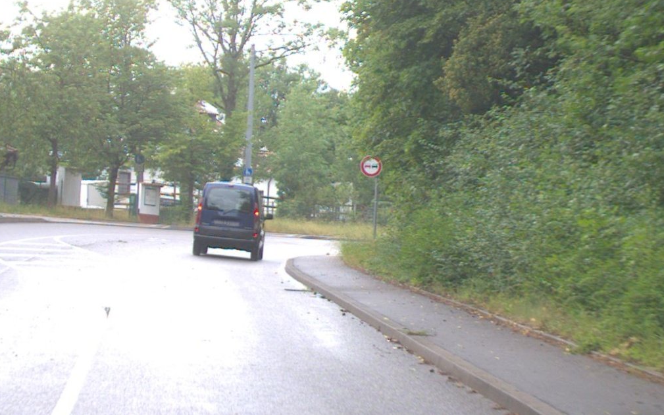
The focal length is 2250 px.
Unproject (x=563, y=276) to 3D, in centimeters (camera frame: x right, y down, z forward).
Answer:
(263, 78, 2555)

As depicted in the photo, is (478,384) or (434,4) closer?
(478,384)

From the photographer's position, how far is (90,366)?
18526mm

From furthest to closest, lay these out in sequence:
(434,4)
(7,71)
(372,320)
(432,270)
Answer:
(7,71), (434,4), (432,270), (372,320)

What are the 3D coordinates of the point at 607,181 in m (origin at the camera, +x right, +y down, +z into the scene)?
(3.27, -0.31, 26.78)

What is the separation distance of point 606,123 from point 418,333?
5291 mm

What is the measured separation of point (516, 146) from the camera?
32894mm

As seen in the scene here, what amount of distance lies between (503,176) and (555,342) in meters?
13.5

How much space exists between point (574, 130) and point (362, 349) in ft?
29.1

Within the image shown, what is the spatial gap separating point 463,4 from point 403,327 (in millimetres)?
14507

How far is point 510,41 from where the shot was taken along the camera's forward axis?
36504 millimetres

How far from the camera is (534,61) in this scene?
3654cm

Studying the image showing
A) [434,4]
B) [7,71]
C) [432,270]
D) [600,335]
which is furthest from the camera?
[7,71]

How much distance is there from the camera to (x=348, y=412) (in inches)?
615

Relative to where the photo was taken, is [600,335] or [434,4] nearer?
[600,335]

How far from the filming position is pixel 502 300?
1106 inches

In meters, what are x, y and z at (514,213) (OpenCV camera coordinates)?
(2.50, 0.08, 30.92)

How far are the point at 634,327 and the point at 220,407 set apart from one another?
233 inches

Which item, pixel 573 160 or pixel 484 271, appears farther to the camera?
pixel 484 271

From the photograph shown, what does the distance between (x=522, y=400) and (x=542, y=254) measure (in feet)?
34.9

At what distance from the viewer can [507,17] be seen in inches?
1446

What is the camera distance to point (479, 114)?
38785mm

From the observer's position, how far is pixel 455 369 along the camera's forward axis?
19.5 metres
